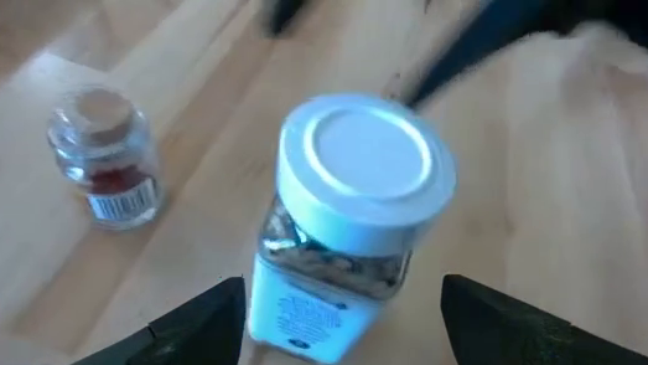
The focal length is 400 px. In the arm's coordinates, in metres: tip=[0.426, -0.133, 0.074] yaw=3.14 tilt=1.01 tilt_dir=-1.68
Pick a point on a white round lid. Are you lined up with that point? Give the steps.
White round lid: at (366, 163)
Going straight down, the gripper lands at: (341, 296)
Gap right in the picture ≈ -0.001 m
Gap up in the picture ≈ 0.019 m
Picture right, in the arm's axes = (cos(yaw), sin(yaw)) = (cos(3.14), sin(3.14)) = (-1.000, 0.002)
Picture up, in the arm's axes = (-sin(yaw), cos(yaw)) = (-0.002, -1.000)
Move = gap right × picture right + gap up × picture up = -0.001 × (-1.000, 0.002) + 0.019 × (-0.002, -1.000) = (0.001, -0.019) m
Target = tip + move = (0.426, -0.133) + (0.001, -0.019) = (0.427, -0.152) m
Length of the move = √(0.001² + (-0.019)²) = 0.019 m
Lined up (within 0.02 m)? 0.019 < 0.02, so yes
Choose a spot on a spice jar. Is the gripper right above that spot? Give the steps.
Spice jar: at (98, 128)
Going straight down, the gripper lands at: (341, 296)
Gap right in the picture ≈ -0.088 m
Gap up in the picture ≈ 0.072 m
Picture right, in the arm's axes = (cos(yaw), sin(yaw)) = (cos(3.14), sin(3.14)) = (-1.000, 0.002)
Picture up, in the arm's axes = (-sin(yaw), cos(yaw)) = (-0.002, -1.000)
Move = gap right × picture right + gap up × picture up = -0.088 × (-1.000, 0.002) + 0.072 × (-0.002, -1.000) = (0.088, -0.072) m
Target = tip + move = (0.426, -0.133) + (0.088, -0.072) = (0.514, -0.205) m
Length of the move = √(0.088² + (-0.072)²) = 0.114 m
Lined up (within 0.02 m)? 0.114 ≥ 0.02, so no
